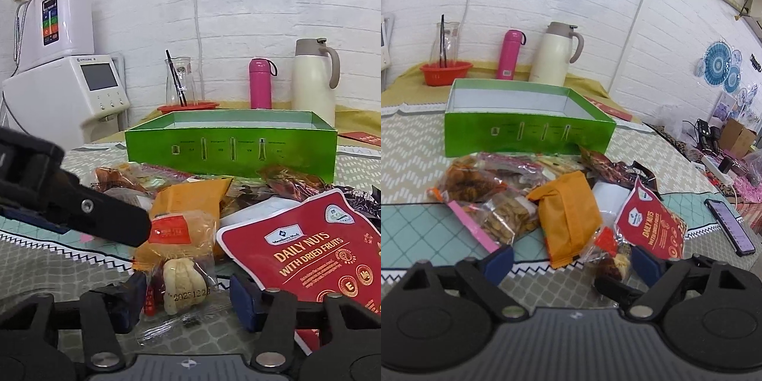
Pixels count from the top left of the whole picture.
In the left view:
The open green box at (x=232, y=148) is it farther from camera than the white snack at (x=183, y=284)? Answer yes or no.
yes
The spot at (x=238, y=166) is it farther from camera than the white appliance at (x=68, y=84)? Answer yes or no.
no
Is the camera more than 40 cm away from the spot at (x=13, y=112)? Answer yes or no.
yes
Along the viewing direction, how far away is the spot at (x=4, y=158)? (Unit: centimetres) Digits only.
6.5
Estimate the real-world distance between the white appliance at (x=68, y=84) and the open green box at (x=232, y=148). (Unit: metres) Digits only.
0.679
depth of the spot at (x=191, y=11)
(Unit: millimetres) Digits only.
807
